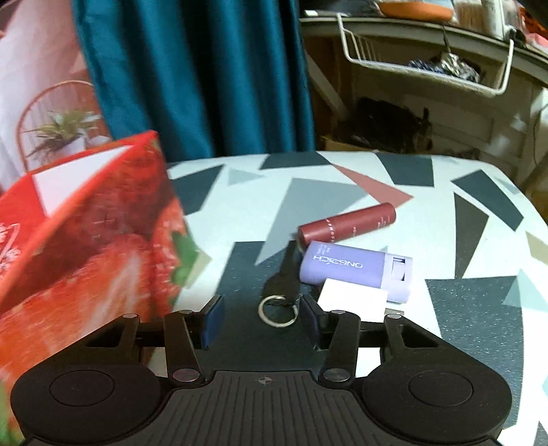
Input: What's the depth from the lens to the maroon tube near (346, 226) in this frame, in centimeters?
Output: 23 centimeters
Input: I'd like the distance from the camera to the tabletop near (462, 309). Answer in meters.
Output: 0.16 meters
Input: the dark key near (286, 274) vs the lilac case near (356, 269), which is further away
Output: the dark key
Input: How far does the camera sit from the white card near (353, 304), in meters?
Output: 0.16 meters
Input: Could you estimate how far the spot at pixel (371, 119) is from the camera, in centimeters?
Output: 72 centimeters
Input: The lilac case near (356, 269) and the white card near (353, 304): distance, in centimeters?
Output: 3 centimeters
